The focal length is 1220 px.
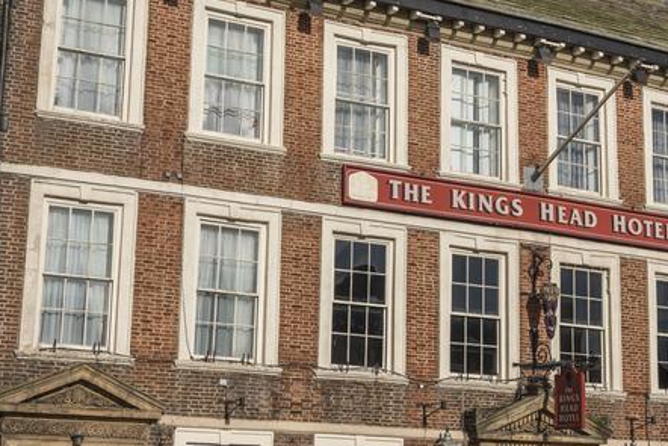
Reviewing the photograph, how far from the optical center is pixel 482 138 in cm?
2233

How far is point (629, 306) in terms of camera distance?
2287 cm

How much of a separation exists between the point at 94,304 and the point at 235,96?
4.22 metres

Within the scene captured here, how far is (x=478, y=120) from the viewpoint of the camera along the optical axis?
881 inches

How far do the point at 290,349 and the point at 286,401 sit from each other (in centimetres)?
83

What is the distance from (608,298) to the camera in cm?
2280

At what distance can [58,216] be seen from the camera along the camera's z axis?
60.2 ft

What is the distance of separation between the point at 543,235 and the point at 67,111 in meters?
8.93

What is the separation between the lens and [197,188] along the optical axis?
19307 millimetres

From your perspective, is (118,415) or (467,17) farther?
(467,17)

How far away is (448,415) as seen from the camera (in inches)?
814

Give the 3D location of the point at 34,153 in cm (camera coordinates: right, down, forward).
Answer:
(-445, -103, 1821)

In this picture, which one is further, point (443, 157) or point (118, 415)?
point (443, 157)

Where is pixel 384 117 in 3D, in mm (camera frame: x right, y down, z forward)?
(887, -1853, 21381)

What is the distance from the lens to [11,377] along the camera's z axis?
687 inches

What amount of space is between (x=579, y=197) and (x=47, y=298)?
10.2 metres

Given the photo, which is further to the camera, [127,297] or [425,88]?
[425,88]

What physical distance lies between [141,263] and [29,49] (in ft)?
11.9

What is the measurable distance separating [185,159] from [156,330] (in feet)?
9.03

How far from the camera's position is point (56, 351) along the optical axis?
58.6 feet

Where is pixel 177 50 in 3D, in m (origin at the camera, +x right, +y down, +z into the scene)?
(-2.50, -2.76, 19.61)
